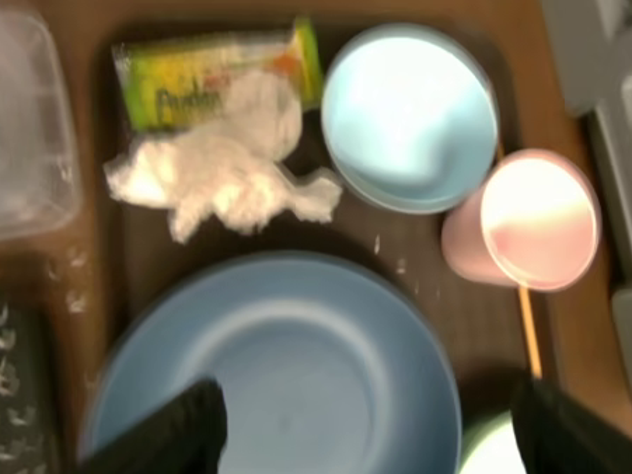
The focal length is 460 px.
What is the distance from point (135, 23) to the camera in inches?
12.73

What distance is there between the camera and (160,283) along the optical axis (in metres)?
0.299

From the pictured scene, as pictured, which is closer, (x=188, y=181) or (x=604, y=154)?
(x=188, y=181)

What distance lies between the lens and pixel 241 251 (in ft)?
1.012

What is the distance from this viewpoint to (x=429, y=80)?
321 millimetres

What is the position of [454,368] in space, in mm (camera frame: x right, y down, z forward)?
(99, 94, 315)

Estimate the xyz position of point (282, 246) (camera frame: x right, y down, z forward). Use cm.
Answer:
(-2.2, 0.6, 31.2)

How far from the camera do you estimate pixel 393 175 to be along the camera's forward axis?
32.9 centimetres

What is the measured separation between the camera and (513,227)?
0.297 m

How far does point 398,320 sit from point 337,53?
0.201m

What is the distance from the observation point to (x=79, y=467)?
0.211 feet

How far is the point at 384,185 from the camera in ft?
1.066

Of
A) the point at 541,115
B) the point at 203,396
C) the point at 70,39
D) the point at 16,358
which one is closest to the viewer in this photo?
the point at 203,396

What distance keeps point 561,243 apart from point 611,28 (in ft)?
0.581

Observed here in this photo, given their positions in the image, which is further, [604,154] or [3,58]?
[604,154]

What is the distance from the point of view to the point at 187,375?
0.288 m

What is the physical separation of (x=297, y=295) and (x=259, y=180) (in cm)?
7.7

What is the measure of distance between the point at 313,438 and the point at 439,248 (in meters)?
0.155

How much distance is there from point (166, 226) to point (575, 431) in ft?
0.912

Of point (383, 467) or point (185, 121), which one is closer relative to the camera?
point (383, 467)

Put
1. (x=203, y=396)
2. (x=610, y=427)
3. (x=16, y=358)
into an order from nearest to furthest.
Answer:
(x=610, y=427) → (x=203, y=396) → (x=16, y=358)

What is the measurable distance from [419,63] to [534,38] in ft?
0.437

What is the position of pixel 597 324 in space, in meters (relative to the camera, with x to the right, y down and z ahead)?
(0.221, 0.069, 0.334)
